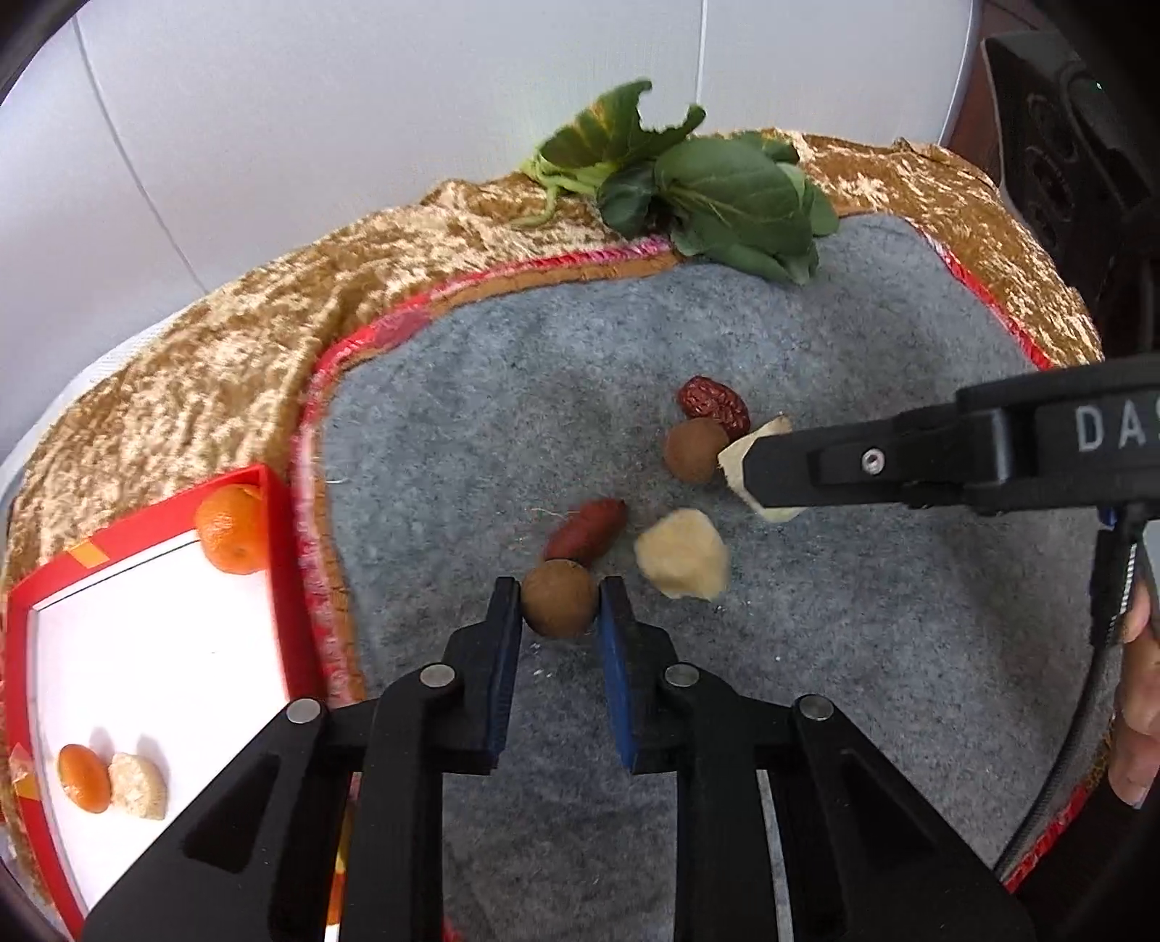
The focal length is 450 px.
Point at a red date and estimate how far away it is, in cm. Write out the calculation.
Location: (586, 531)
Edge pixels: (568, 517), (607, 550)
Apparent size = √((607 - 568)² + (550 - 517)²) = 51 px
Actual size ≈ 1.6 cm
Distance from the camera = focal length × actual size / apparent size = 450 × 1.6 / 51 = 14.1 cm
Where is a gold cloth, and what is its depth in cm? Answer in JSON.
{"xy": [240, 356], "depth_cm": 18.9}
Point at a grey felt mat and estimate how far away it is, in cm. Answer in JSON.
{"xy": [834, 348], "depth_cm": 16.9}
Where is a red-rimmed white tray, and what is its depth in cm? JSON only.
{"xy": [283, 551], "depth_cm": 12.7}
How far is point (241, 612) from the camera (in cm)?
13.4
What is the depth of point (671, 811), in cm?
10.1
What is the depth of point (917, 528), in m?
0.132
